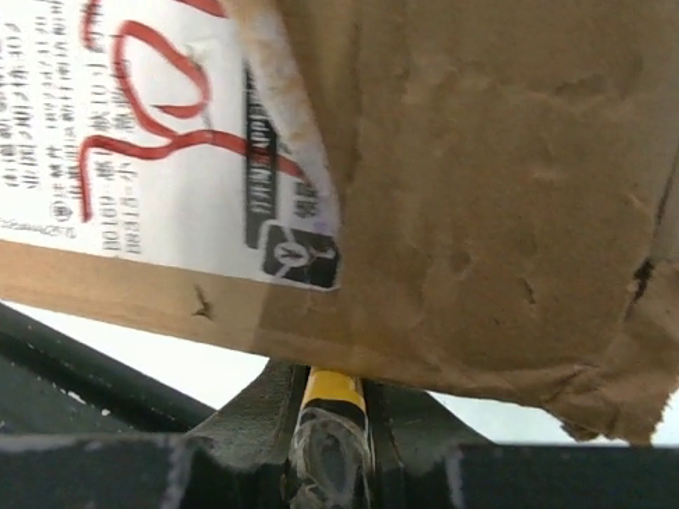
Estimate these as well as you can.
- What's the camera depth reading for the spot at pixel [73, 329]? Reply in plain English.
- 360 mm or so.
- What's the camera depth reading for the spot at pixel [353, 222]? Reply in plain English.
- 87 mm or so.
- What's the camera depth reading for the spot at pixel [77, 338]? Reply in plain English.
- 360 mm or so.
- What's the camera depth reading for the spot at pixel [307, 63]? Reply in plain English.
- 80 mm or so.
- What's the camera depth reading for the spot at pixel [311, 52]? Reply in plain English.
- 80 mm or so.
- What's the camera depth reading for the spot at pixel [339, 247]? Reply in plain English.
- 89 mm or so.
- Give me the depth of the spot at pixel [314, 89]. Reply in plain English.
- Estimated at 81 mm.
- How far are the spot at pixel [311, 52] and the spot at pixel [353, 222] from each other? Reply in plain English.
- About 26 mm.
